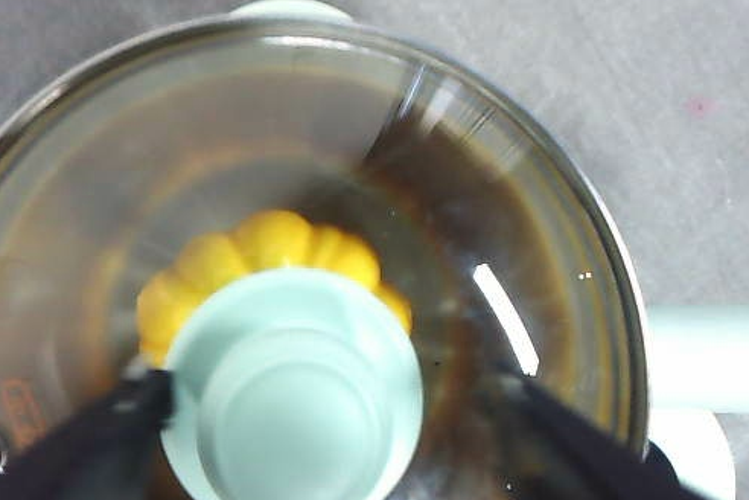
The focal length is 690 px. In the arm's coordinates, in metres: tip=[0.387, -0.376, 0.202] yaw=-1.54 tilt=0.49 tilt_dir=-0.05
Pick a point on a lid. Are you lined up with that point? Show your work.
Lid: pixel (200, 127)
Where the gripper would land: (330, 386)
Error right in the picture ≈ -0.028 m
Error up in the picture ≈ 0.056 m
Picture right, in the arm's axes = (cos(yaw), sin(yaw)) = (cos(-1.54), sin(-1.54)) = (0.031, -1.000)
Picture up, in the arm's axes = (-sin(yaw), cos(yaw)) = (1.000, 0.031)
Move = error right · picture right + error up · picture up = -0.028 · (0.031, -1.000) + 0.056 · (1.000, 0.031) = (0.055, 0.030) m
Target = tip + move = (0.387, -0.376) + (0.055, 0.030) = (0.442, -0.346) m
Distance to move = √(0.055² + 0.030²) = 0.063 m
Lined up (within 0.02 m)? 0.063 ≥ 0.02, so no
